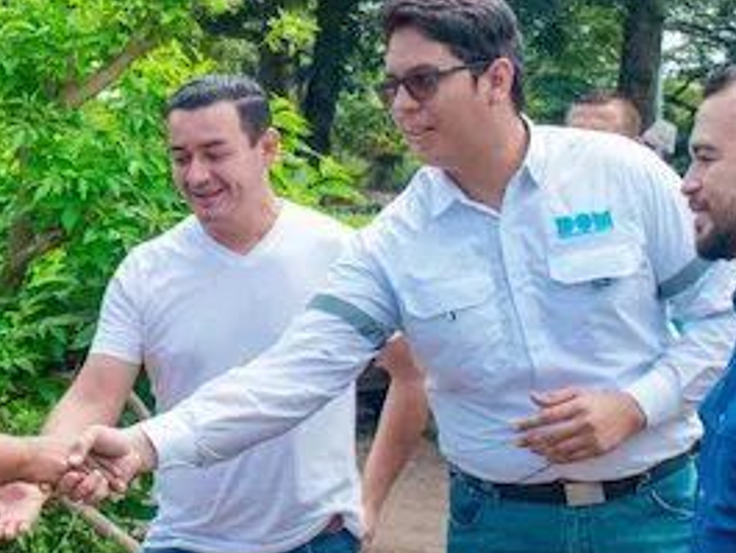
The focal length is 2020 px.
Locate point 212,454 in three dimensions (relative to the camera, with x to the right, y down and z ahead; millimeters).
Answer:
(-334, 382, 4319)

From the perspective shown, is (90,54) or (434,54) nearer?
(434,54)

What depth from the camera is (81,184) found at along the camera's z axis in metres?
7.15

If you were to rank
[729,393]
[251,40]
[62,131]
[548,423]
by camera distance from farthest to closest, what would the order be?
[251,40] > [62,131] > [548,423] > [729,393]

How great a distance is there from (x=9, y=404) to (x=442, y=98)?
11.5ft

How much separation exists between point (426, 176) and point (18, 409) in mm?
3193

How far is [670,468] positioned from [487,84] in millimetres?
883

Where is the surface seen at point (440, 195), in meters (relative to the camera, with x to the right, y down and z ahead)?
(0.15, -0.17, 4.30)

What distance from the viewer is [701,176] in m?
3.22

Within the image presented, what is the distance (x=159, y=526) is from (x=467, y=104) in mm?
1299

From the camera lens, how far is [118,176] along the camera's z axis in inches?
284

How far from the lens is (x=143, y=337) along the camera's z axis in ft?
15.9

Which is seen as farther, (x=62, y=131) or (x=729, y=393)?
(x=62, y=131)

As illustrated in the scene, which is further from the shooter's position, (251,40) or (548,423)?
(251,40)

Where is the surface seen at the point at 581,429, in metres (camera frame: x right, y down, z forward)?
(0.41, 0.30, 3.95)

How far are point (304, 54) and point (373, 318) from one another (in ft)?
48.6

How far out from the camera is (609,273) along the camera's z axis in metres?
4.16

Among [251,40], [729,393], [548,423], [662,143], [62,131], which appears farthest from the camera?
[251,40]

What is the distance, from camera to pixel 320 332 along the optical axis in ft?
14.2

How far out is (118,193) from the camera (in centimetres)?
724

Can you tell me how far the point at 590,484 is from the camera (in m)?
4.16

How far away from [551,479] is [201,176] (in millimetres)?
1141

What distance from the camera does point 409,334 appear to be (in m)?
4.30
